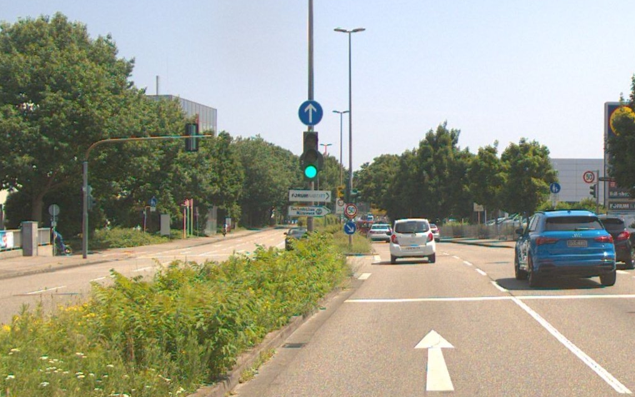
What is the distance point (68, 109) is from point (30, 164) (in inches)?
165

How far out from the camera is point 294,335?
44.6ft

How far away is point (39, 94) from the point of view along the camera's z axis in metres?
70.0

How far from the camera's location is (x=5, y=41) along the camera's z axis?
77.3 metres

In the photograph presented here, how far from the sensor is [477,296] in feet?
62.9

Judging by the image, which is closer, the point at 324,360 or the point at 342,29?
the point at 324,360

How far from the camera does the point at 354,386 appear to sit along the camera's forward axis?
9.23m

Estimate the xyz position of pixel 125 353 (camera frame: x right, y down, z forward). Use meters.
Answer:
(-1.59, 1.23, 8.62)

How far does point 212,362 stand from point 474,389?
2.32 metres

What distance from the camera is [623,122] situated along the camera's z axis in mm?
48875

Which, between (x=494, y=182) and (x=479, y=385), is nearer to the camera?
(x=479, y=385)

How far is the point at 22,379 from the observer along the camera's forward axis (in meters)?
7.57

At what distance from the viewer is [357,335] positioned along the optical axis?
13.3 m

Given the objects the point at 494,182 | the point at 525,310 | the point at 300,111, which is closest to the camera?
the point at 525,310

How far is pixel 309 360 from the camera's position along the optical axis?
11036 millimetres

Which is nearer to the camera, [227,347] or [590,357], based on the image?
[227,347]

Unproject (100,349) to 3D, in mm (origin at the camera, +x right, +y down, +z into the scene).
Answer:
(-1792, 1203, 8639)

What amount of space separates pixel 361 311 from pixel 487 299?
2726 millimetres

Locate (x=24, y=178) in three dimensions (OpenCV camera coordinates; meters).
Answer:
(-19.17, -1.23, 68.94)

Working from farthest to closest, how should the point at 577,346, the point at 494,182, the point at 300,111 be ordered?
the point at 494,182 → the point at 300,111 → the point at 577,346

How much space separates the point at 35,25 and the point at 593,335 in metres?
69.6

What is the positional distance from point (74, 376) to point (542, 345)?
5955mm

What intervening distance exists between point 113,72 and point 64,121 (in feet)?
28.7
